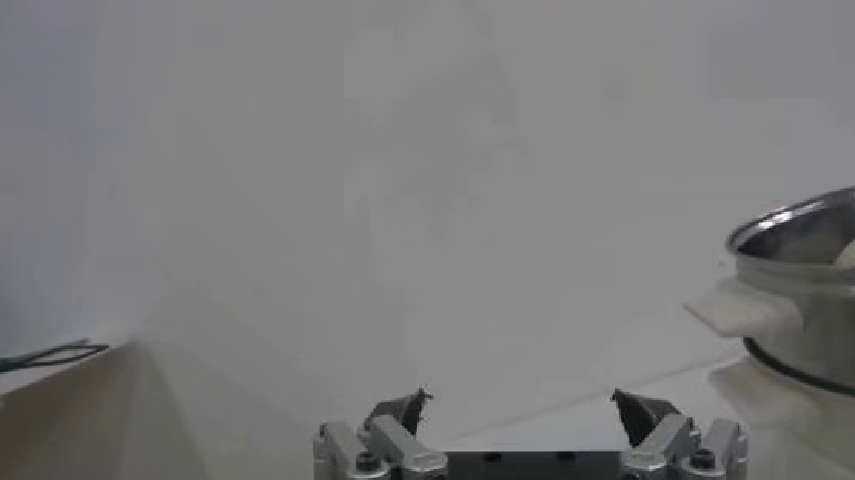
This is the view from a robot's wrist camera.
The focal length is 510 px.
Work out how long the white handle at x=743, y=311 is. Use centimeters.
6.9 cm

how far away is the white handle at x=743, y=311 from the camera in this shot
Use centimeters.
30.8 cm

